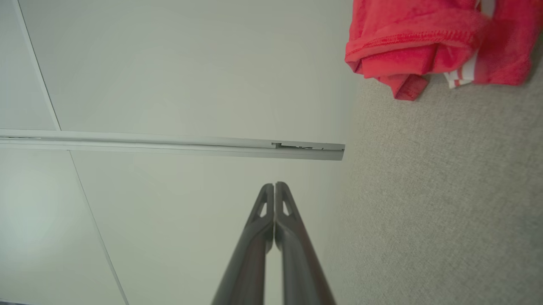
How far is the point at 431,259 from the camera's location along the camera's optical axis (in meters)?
0.169

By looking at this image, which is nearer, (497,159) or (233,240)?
(497,159)

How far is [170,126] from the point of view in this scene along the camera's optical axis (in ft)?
2.371

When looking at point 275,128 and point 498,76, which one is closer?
point 498,76

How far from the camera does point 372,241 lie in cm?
26.2

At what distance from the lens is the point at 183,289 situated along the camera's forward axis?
3.414ft

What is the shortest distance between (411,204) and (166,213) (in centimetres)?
88.3

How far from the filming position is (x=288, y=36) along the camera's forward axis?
0.609 m

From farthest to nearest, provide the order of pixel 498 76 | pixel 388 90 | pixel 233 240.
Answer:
1. pixel 233 240
2. pixel 388 90
3. pixel 498 76

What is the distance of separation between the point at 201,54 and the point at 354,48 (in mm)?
558

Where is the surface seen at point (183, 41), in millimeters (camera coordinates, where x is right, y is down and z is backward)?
(-258, -377, -617)

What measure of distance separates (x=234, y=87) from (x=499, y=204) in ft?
2.189

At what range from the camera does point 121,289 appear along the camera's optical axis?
1031 millimetres

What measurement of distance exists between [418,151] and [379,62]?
0.089 metres

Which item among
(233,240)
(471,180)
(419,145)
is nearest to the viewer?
(471,180)

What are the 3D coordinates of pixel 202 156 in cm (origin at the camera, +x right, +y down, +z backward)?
(-24.7, -4.2, -76.8)

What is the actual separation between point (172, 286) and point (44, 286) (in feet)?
2.264

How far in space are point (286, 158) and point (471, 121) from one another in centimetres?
63.7

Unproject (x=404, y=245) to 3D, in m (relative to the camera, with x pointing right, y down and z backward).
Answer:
(0.131, 0.076, -0.201)

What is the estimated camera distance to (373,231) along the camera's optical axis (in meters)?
0.260

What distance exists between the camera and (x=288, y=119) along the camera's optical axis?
71.0 centimetres

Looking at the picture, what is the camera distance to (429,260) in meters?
0.170

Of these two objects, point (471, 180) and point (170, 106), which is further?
point (170, 106)
